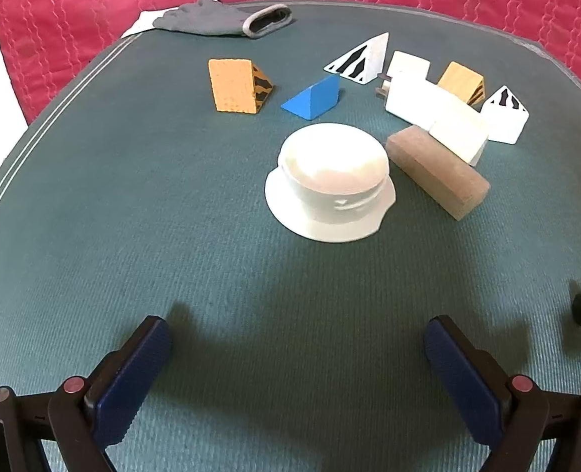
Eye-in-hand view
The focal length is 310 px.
pixel (272, 326) camera range ... 11 centimetres
which farther pixel (60, 119) vs the table at (246, 377) ... pixel (60, 119)
straight-line distance pixel (527, 275) to the table at (246, 377) ... 14 centimetres
distance from camera to pixel (532, 307) ... 11 centimetres
pixel (549, 181) camera distance ... 16 centimetres
pixel (81, 421) distance from viewpoint ... 5 centimetres
pixel (81, 421) ↔ pixel (549, 181) distance ... 27 centimetres
